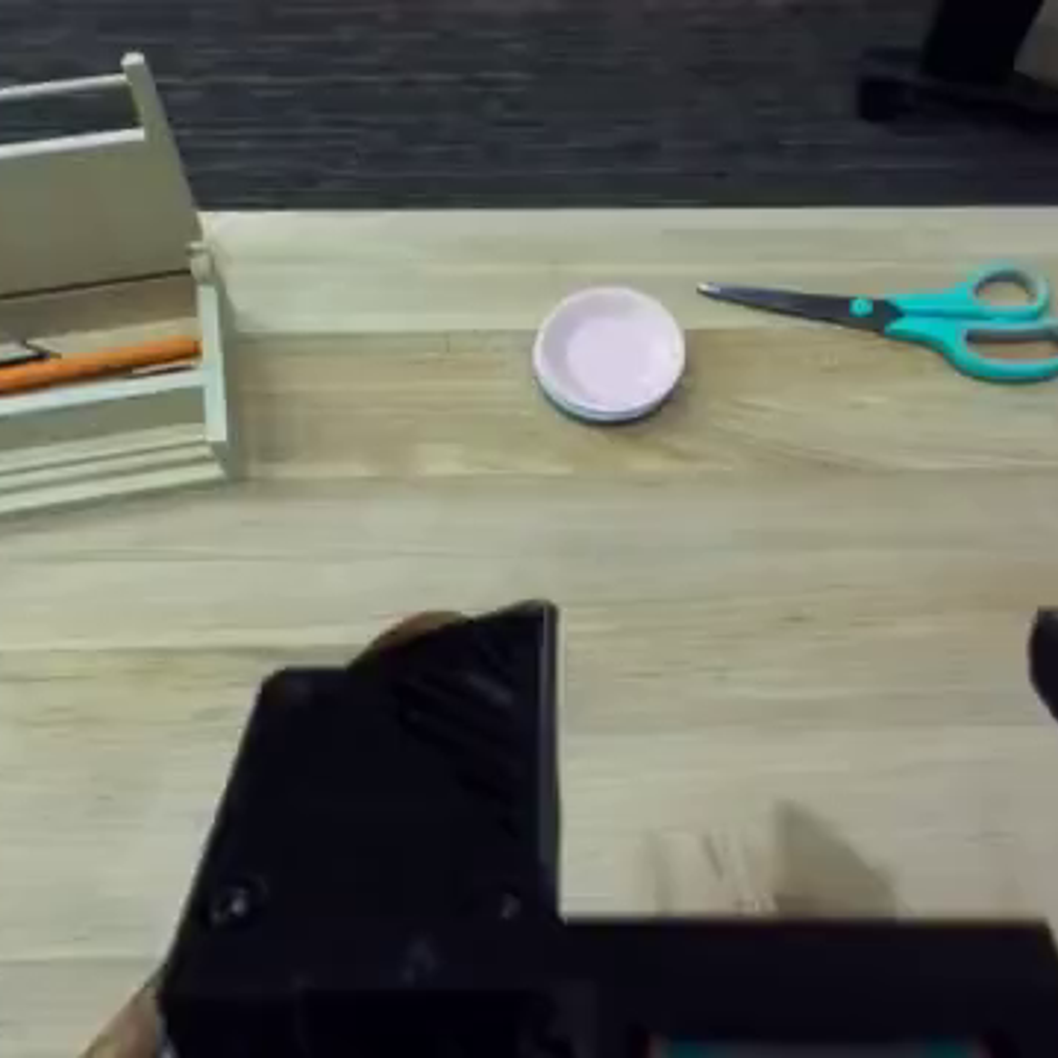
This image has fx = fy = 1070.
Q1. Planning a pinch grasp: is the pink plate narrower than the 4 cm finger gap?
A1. nope

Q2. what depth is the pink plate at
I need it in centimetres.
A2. 58.6 cm

